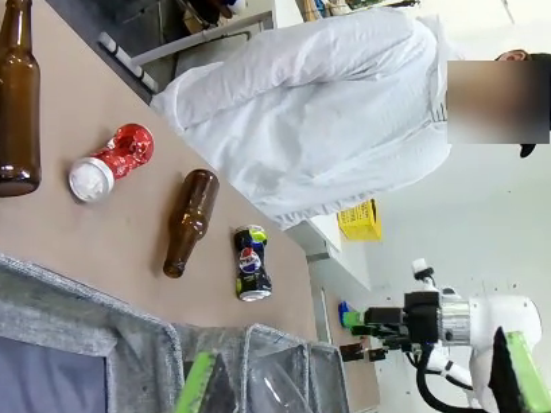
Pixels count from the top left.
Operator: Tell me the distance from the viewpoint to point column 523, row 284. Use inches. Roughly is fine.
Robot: approx. 140 inches
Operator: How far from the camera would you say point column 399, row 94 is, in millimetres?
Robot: approx. 912 millimetres
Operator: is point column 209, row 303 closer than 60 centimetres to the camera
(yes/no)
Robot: no
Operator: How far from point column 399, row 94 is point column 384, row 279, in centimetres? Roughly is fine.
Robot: approx. 341 centimetres
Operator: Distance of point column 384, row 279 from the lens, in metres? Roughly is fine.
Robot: approx. 4.13 metres
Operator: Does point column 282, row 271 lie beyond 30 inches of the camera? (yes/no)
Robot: yes
